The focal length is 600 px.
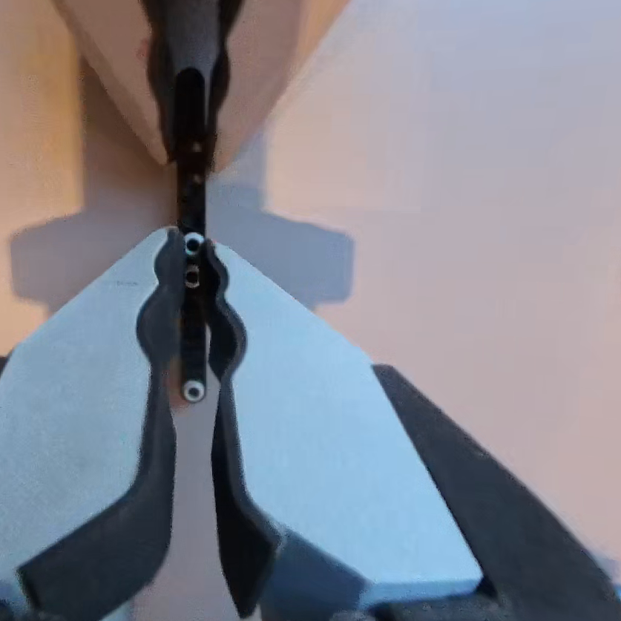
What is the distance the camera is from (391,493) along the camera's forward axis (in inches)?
3.08

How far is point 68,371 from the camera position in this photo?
88 mm

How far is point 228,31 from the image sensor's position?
4.40 inches

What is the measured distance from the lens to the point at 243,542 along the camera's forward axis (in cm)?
7.2

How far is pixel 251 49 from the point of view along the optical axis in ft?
0.38

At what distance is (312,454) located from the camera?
0.08 meters

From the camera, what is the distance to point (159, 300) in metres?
0.11
